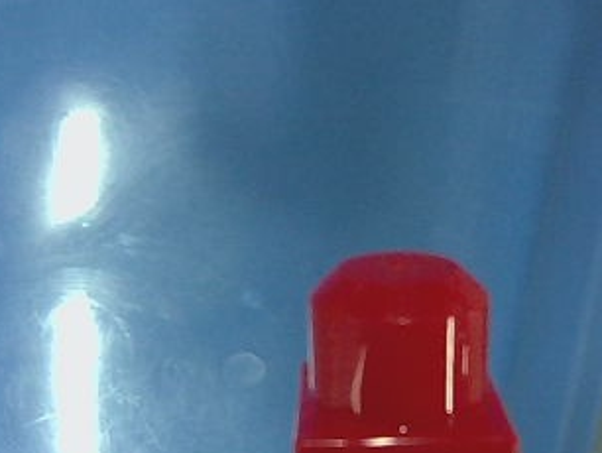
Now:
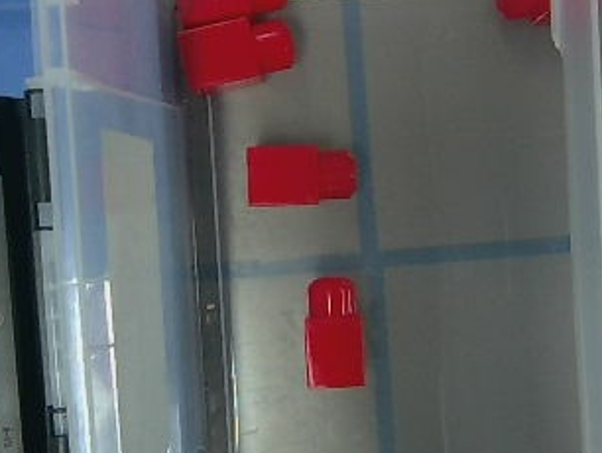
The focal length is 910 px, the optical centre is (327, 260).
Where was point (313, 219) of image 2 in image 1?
out of view
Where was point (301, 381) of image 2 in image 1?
out of view
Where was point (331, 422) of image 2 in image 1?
out of view
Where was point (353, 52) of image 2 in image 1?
out of view
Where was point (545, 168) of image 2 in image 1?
out of view
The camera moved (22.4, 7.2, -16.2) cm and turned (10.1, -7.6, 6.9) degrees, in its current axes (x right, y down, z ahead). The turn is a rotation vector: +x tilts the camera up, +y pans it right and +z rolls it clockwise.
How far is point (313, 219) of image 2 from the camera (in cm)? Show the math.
In image 1: out of view, so can't triangulate
Estimated depth ≈ 51.0 cm
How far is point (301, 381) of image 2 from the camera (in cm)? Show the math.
In image 1: out of view, so can't triangulate
Estimated depth ≈ 51.7 cm
